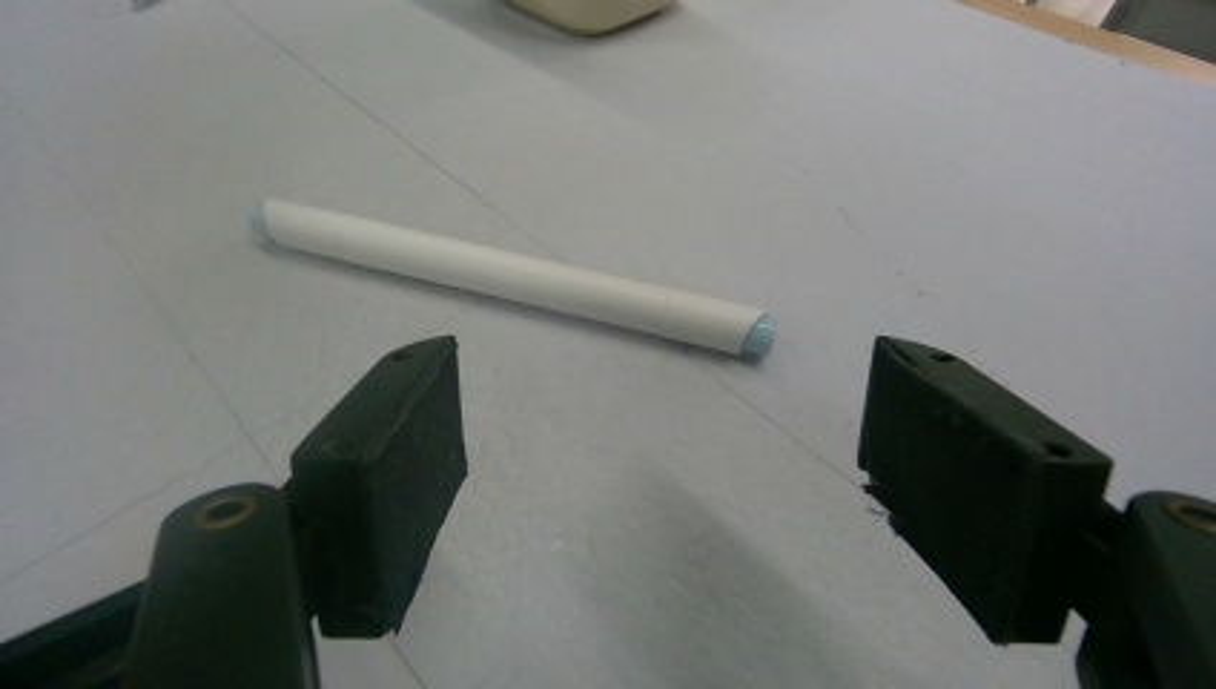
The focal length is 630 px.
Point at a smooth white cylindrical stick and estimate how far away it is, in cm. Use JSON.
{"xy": [715, 322], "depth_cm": 15.8}
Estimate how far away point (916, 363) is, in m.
0.09
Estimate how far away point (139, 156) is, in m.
0.20
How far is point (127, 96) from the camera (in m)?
0.23
